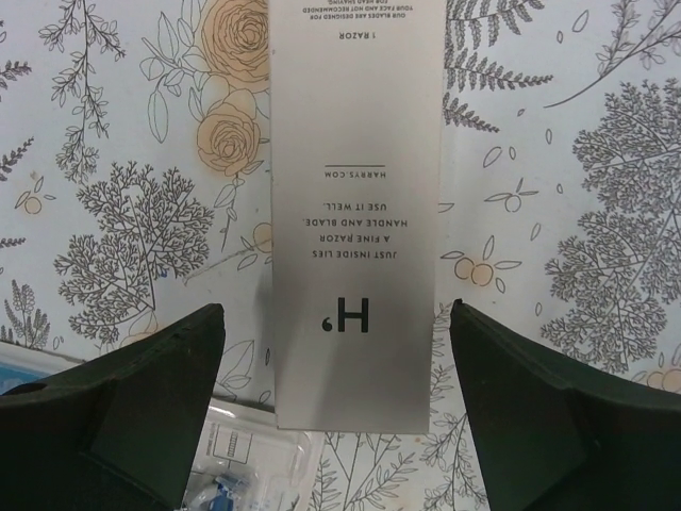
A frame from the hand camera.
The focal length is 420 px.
the spot at (x=304, y=394) camera depth (m): 0.148
depth to the spot at (x=465, y=39) (m): 0.162
depth excess of the spot at (x=426, y=423) over the spot at (x=508, y=411) (m): 0.048
